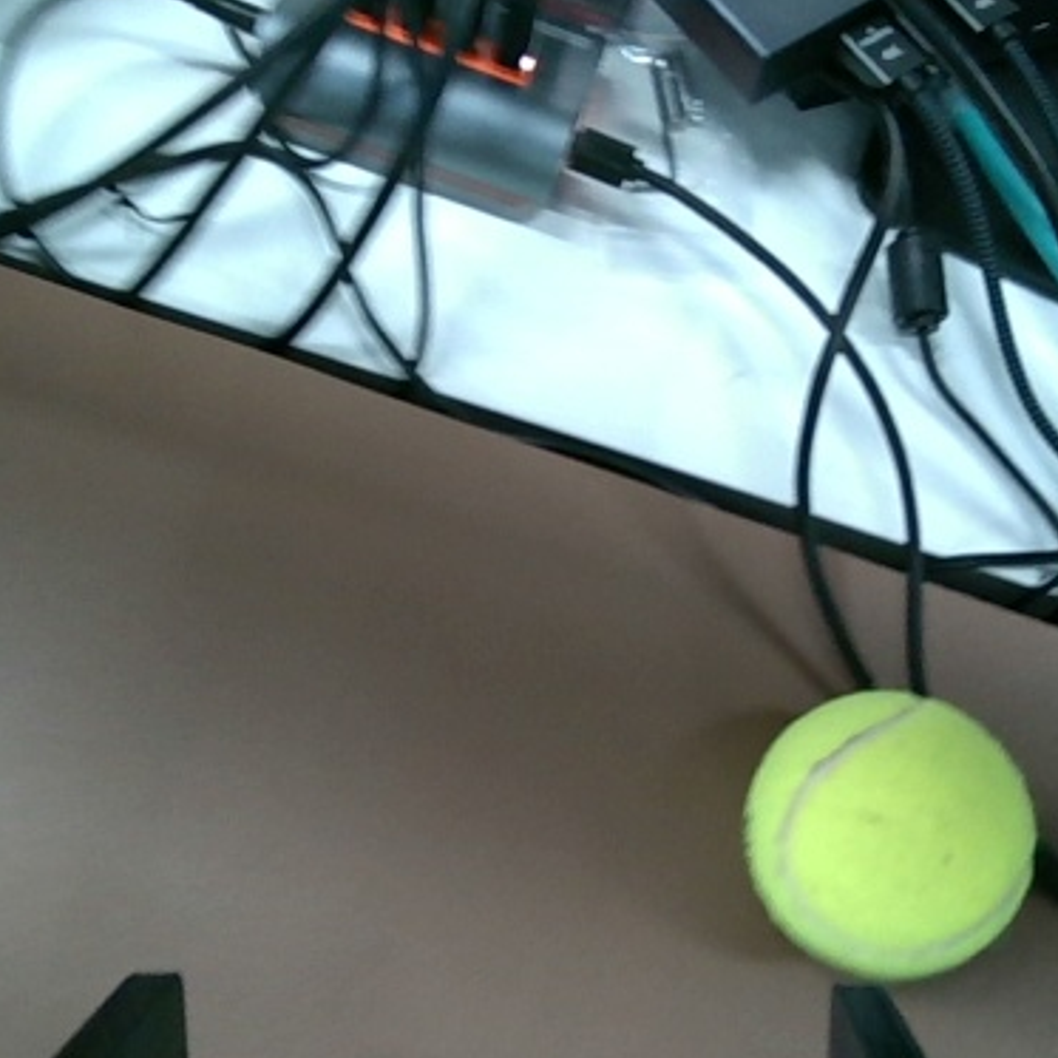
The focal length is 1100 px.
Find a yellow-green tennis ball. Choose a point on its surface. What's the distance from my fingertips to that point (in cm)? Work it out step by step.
Where the fingertips would meet: at (516, 1008), depth ≈ 16.4 cm
Yellow-green tennis ball: at (886, 809), depth ≈ 24.0 cm
Ahead = object depth - fingertip depth = 24.0 - 16.4 = 7.6 cm
Right of the fingertips ≈ 7.6 cm
Down from the fingertips ≈ -1.6 cm
Distance = √(ahead² + right² + down²) = √(7.6² + 7.6² + (-1.6)²) = 10.9 cm
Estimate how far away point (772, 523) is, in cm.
34.1
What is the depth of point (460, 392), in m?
0.34
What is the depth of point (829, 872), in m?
0.24
